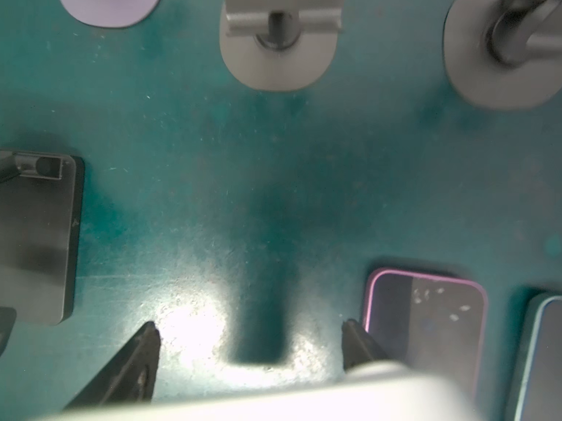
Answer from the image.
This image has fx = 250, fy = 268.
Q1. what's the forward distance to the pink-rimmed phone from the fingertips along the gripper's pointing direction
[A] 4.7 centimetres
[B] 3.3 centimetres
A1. [A]

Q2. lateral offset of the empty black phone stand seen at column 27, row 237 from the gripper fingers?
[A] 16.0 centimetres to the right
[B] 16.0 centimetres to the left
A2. [B]

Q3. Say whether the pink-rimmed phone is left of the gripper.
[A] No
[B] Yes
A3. [A]

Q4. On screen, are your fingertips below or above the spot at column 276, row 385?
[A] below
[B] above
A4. [B]

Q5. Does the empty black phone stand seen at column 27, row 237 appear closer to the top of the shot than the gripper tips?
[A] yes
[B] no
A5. [A]

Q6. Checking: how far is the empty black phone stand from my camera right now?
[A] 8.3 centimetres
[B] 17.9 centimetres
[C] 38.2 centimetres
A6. [B]

